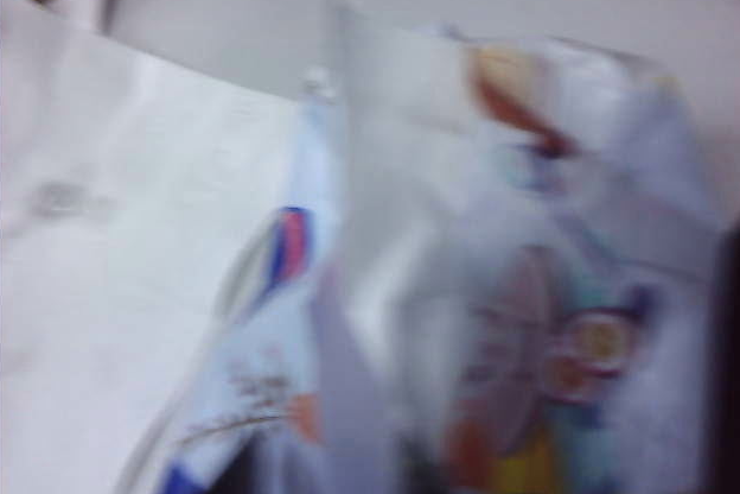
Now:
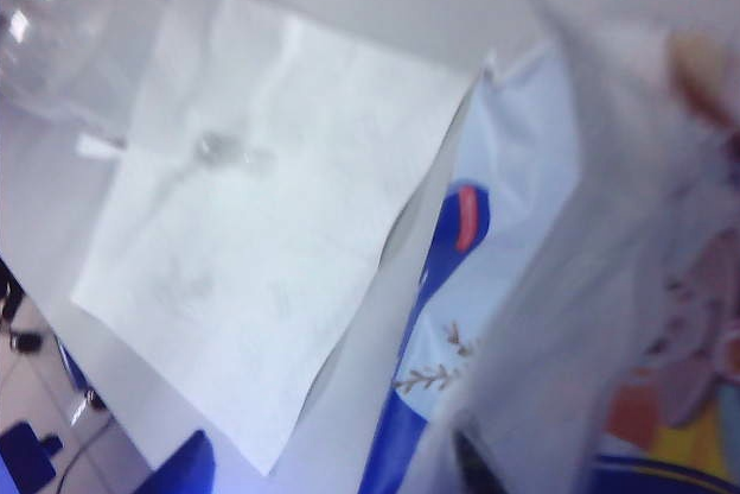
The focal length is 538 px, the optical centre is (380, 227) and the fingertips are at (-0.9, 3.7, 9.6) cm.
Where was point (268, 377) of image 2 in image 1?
[86, 460]
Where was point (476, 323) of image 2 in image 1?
[271, 359]
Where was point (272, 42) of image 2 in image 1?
[122, 82]
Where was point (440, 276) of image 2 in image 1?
[250, 311]
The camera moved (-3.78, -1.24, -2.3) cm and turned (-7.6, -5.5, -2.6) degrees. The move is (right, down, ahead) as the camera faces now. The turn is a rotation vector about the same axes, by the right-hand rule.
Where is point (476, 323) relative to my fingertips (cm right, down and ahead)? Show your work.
In image 1: (271, 359)
Lens distortion: small
Without the rotation = (271, 359) rotated by (7.6, 5.5, 2.6) degrees = (322, 280)
Disparity in x = 322 − 476 = -154 px
Pixels from centre = 322 − 380 = -58 px
Depth = (focal length × move right − pixels from centre × move ahead) / disparity = (538 × (-3.78) − (-58) × (-2.3)) / (-154) = (-2033.64 − 133.4) / (-154) = -2167.04 / (-154) = 14.1 cm
Right of the camera = (x − centre x) × depth / focal length = (476 − 380) × 14.1 / 538 = 2.5 cm
Down from the camera = (y − centre y) × depth / focal length = (323 − 227) × 14.1 / 538 = 2.5 cm
Offset = (right, down, depth) − fingertips = (2.5, 2.5, 14.1) − (-0.9, 3.7, 9.6) = (3.4, -1.2, 4.5) cm
Between the fingers? no
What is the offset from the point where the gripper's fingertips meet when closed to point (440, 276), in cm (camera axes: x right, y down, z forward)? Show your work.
In image 1: (250, 311)
Lens distortion: small
Without the rotation = (250, 311) rotated by (7.6, 5.5, 2.6) degrees = (303, 233)
Disparity in x = 303 − 440 = -137 px
Pixels from centre = 303 − 380 = -77 px
Depth = (focal length × move right − pixels from centre × move ahead) / disparity = (538 × (-3.78) − (-77) × (-2.3)) / (-137) = (-2033.64 − 177.1) / (-137) = -2210.74 / (-137) = 16.1 cm
Right of the camera = (x − centre x) × depth / focal length = (440 − 380) × 16.1 / 538 = 1.8 cm
Down from the camera = (y − centre y) × depth / focal length = (276 − 227) × 16.1 / 538 = 1.5 cm
Offset = (right, down, depth) − fingertips = (1.8, 1.5, 16.1) − (-0.9, 3.7, 9.6) = (2.7, -2.2, 6.5) cm
Between the fingers? no
